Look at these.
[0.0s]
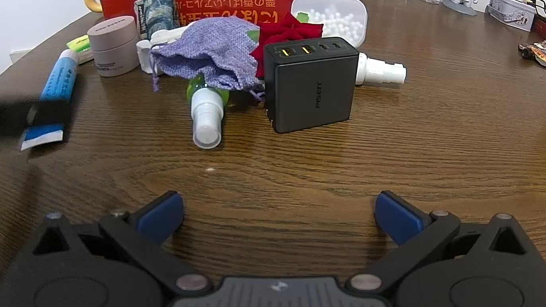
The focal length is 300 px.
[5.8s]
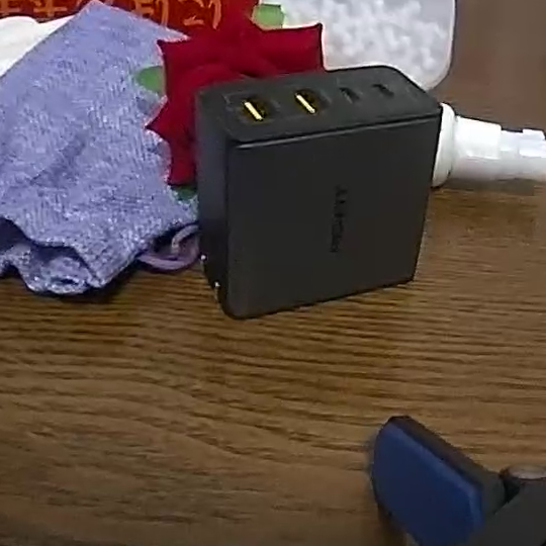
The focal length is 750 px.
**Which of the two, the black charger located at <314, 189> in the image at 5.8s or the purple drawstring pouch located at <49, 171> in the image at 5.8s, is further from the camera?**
The purple drawstring pouch is more distant.

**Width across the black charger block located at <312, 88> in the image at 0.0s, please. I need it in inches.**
Around 2.4 in, I'd say.

